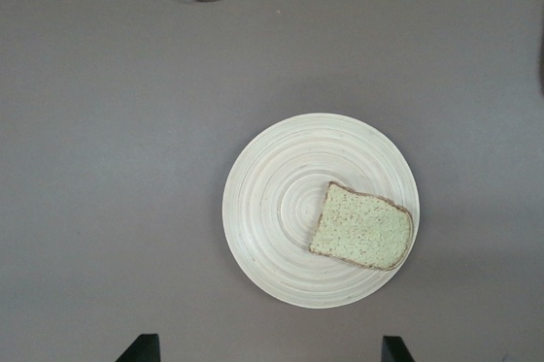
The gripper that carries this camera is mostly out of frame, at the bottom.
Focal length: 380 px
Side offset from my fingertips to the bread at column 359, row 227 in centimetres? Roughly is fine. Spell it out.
Eleven centimetres right
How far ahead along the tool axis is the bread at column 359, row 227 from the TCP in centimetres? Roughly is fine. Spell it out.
Forty-two centimetres
